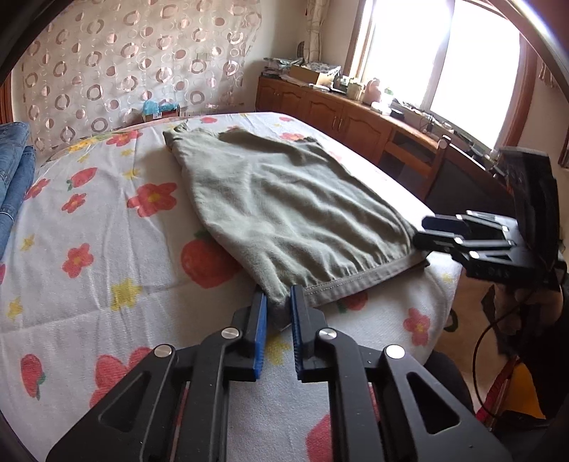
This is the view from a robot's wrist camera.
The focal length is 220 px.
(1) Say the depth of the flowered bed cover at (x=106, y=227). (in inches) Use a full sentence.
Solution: The flowered bed cover at (x=106, y=227) lies at roughly 5.9 in from the camera.
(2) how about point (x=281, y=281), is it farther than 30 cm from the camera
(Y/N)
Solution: N
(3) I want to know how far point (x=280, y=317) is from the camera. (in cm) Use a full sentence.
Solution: The distance between the lens and point (x=280, y=317) is 11.7 cm.
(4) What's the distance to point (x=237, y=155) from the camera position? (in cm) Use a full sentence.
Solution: The camera is separated from point (x=237, y=155) by 23.8 cm.
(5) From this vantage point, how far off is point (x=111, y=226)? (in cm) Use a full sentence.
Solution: Point (x=111, y=226) is at a depth of 15.1 cm.
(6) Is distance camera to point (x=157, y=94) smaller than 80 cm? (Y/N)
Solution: N
